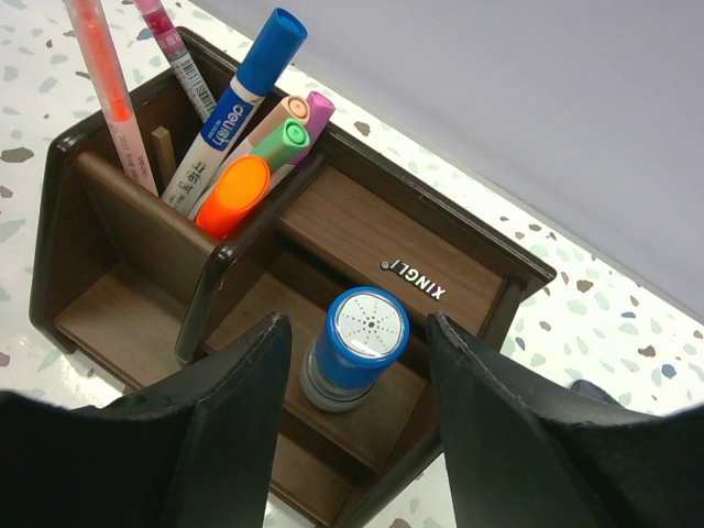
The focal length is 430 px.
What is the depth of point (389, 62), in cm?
40.5
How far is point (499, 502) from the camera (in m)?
0.074
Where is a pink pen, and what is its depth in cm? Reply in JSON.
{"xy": [201, 105], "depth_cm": 19.6}
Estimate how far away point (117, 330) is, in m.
0.217
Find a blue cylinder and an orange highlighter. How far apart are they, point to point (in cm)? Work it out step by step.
Blue cylinder: at (365, 334), depth ≈ 13.6 cm
Orange highlighter: at (243, 184), depth ≈ 15.7 cm
Offset in the image plane ≈ 6.8 cm
Depth offset = 15.7 - 13.6 = 2.1 cm
Total distance = √(offset in the image plane² + depth offset²) = √(6.8² + 2.1²) = 7.1 cm
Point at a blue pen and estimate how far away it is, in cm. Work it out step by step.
Location: (282, 35)
Edge pixels: (218, 101), (247, 120)
Size in the image = √((247 - 218)² + (120 - 101)²) = 35 px
Actual size ≈ 1.4 cm
Distance = focal length × actual size / size in the image = 430 × 1.4 / 35 = 17.2 cm
